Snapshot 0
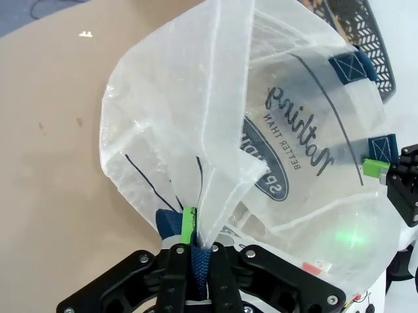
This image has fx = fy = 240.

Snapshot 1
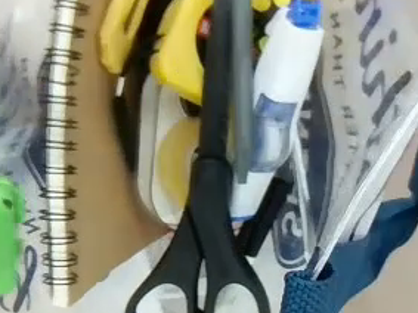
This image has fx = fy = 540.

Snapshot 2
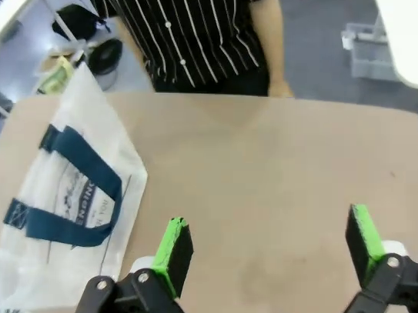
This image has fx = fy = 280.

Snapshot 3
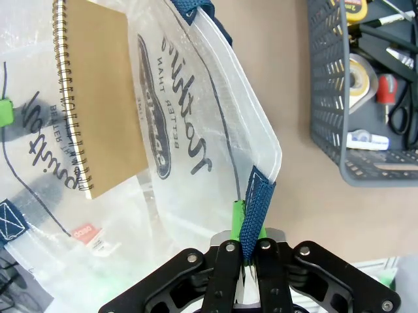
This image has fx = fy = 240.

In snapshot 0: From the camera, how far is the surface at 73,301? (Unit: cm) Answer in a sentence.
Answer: Its depth is about 6.9 cm.
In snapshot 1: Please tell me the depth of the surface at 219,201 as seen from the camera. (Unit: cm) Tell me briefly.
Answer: Estimated at 23.1 cm.
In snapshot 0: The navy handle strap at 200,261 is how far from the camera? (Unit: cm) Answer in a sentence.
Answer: The depth is 10.1 cm.
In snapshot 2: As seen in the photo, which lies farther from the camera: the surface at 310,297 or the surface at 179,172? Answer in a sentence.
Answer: The surface at 179,172, it's more distant.
